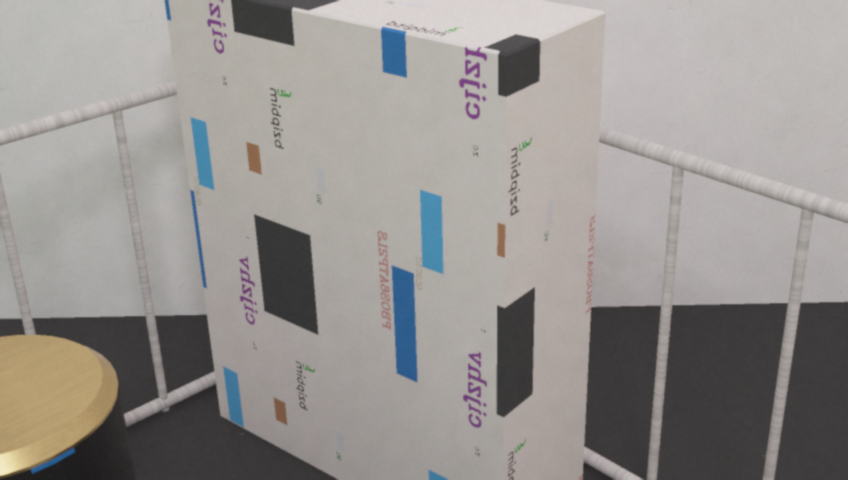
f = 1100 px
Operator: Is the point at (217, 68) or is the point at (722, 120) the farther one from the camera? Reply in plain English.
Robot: The point at (722, 120) sits farther back.
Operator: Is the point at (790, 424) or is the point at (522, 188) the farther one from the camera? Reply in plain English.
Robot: The point at (790, 424) sits farther back.
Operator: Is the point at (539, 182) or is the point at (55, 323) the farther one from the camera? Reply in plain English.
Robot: The point at (55, 323) sits farther back.
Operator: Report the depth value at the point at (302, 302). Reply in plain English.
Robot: It's roughly 43.1cm from the lens.
